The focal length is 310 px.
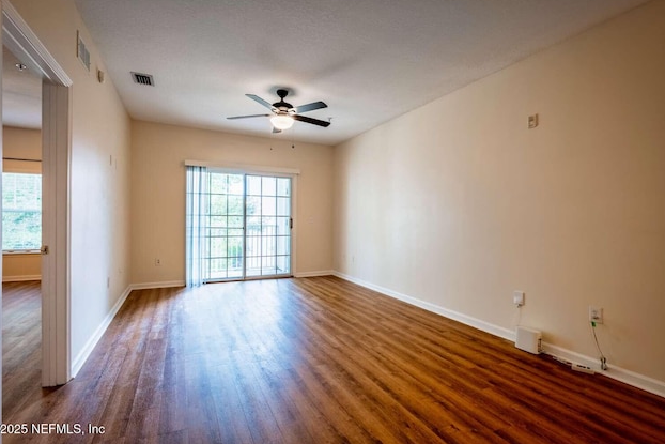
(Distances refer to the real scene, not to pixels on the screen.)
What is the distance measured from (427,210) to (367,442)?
3.14 meters

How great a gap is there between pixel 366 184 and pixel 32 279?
21.1 ft

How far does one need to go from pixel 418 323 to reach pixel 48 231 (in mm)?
3565

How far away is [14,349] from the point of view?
2822 mm

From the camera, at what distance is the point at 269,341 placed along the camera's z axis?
3113 millimetres

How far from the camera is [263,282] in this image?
5878 millimetres

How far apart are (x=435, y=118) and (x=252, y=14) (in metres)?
2.66

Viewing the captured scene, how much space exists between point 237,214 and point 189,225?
35.4 inches

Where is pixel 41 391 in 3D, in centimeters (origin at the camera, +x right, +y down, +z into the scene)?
(-202, 117, 216)

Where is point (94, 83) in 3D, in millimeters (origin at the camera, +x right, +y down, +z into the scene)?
(-2238, -1296, 2934)

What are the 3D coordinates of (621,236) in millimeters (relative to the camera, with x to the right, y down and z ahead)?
(2248, 117, 2457)

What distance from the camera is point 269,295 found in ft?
16.2

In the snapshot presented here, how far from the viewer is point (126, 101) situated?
4.37 meters

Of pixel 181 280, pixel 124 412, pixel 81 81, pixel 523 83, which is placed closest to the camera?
pixel 124 412

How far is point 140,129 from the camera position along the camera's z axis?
5.26m

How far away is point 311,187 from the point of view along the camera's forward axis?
6.64 meters

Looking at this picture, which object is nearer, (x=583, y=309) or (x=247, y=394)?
(x=247, y=394)

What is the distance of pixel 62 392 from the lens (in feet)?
7.08

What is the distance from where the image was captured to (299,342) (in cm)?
309

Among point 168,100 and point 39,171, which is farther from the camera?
point 39,171

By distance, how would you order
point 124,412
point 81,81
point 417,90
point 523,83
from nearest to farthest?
point 124,412, point 81,81, point 523,83, point 417,90

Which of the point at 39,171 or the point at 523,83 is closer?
the point at 523,83

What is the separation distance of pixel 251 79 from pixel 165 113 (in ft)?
6.89
